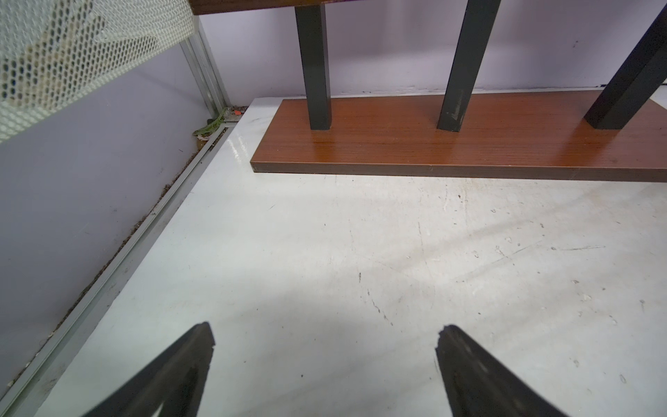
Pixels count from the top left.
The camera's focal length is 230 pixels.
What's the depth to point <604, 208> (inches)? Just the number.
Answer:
8.1
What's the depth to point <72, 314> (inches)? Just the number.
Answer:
8.2
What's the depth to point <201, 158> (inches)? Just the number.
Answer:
13.4
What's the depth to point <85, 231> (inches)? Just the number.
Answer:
9.6
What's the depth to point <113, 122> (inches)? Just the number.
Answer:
10.7
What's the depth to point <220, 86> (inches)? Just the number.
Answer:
17.2
